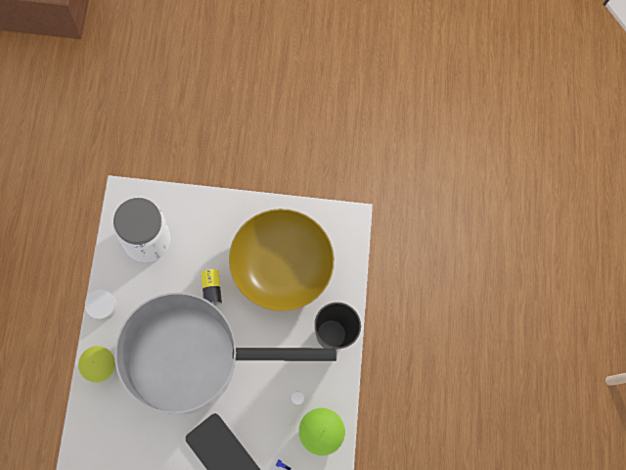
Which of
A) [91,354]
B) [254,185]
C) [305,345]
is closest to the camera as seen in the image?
[91,354]

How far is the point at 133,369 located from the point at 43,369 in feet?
3.41

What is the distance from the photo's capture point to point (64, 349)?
2.26 meters

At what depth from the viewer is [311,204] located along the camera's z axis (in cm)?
145.2

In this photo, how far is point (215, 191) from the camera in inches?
56.83

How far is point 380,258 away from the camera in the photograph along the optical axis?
241.9cm

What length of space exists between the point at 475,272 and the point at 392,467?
26.05 inches

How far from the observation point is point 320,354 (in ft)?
4.04

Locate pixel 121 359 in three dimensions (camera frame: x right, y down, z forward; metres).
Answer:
(-0.326, 0.213, 1.273)

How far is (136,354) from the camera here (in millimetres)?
1342

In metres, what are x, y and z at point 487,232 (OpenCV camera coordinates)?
(0.566, -0.008, 2.472)

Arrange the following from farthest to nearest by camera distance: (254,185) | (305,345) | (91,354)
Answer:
(254,185) > (305,345) > (91,354)

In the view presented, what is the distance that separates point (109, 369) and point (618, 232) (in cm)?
183.5

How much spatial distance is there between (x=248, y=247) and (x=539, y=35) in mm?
1739

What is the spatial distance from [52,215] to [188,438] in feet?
4.24

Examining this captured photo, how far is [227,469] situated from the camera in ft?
4.26

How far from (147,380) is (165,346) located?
68 mm

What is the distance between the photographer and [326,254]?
1392 mm

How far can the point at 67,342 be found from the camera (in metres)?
2.26

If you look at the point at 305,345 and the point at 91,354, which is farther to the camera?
the point at 305,345

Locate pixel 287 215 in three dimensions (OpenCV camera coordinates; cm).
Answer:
(-4.8, -3.6, 140.2)

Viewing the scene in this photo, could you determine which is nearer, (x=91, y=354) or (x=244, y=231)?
(x=91, y=354)

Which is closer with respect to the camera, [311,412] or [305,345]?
[311,412]
